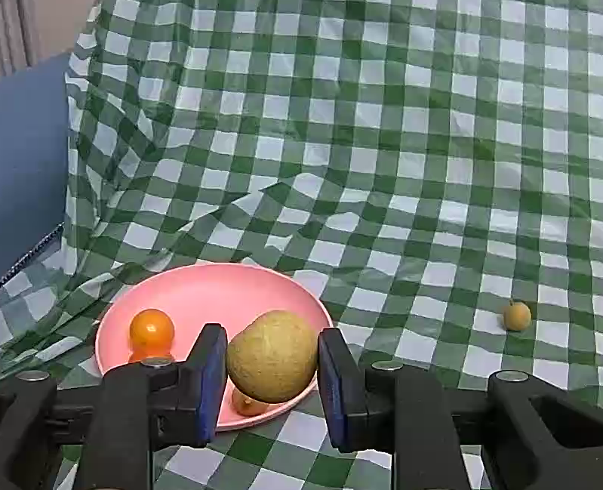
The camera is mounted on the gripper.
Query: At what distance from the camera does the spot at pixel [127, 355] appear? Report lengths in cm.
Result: 45.9 cm
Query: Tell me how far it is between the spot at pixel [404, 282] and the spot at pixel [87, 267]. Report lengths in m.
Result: 0.320 m
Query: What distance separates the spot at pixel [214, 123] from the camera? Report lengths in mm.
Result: 731 mm
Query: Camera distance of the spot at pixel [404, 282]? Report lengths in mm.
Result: 563 mm
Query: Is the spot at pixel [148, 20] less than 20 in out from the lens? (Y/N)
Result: N
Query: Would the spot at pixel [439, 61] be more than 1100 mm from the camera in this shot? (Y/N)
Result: N
